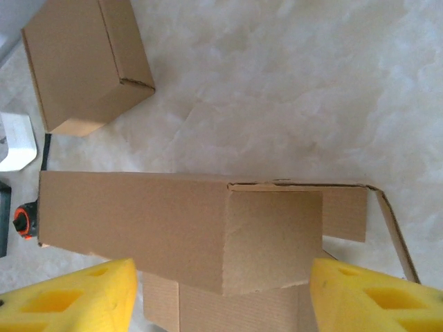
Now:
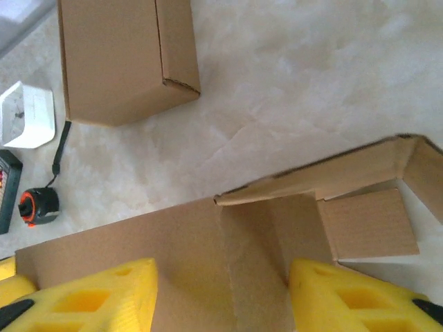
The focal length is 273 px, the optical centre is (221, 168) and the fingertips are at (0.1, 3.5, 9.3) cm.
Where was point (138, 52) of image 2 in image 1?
[96, 62]
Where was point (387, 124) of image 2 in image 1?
[296, 82]
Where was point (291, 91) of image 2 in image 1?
[224, 72]
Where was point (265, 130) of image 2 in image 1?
[210, 107]
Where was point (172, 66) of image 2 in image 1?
[126, 68]
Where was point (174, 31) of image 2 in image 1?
[124, 40]
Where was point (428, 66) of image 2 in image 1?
[314, 33]
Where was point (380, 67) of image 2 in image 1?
[282, 40]
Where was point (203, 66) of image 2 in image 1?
[153, 65]
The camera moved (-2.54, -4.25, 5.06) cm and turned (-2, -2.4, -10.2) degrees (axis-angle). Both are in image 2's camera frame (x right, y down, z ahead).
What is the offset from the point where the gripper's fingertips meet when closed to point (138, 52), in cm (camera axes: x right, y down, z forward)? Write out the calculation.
Match in image 1: (96, 62)
Lens distortion: small
Without the rotation = (96, 62) rotated by (2, 2.4, 10.2) degrees = (129, 33)
Shift in y = 33 - 52 = -19 px
Pixels from centre = 33 - 168 = -135 px
Depth = (focal length * move down - pixels from centre * move ahead) / shift = (273 * (-4.25) - (-135) * 5.06) / (-19) = (-1160.25 - (-683.1)) / (-19) = -477.15 / (-19) = 25.1 cm
Right of the camera ~ -7.7 cm
Down from the camera ~ -10.8 cm
Offset = (right, down, depth) - fingertips = (-7.7, -10.8, 25.1) - (0.1, 3.5, 9.3) = (-7.8, -14.3, 15.8) cm
Would closing now pinch that exact spot? no
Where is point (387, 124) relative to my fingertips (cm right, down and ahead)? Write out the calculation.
Match in image 1: (296, 82)
Lens distortion: small
Without the rotation = (296, 82) rotated by (2, 2.4, 10.2) degrees = (325, 86)
Shift in x = 325 - 387 = -62 px
Pixels from centre = 325 - 221 = 104 px
Depth = (focal length * move right - pixels from centre * move ahead) / shift = (273 * (-2.54) - 104 * 5.06) / (-62) = (-693.42 - 526.24) / (-62) = -1219.66 / (-62) = 19.7 cm
Right of the camera = (x - centre x) * depth / focal length = (387 - 221) * 19.7 / 273 = 12.0 cm
Down from the camera = (y - centre y) * depth / focal length = (124 - 168) * 19.7 / 273 = -3.2 cm
Offset = (right, down, depth) - fingertips = (12.0, -3.2, 19.7) - (0.1, 3.5, 9.3) = (11.9, -6.7, 10.4) cm
Would closing now pinch that exact spot? no
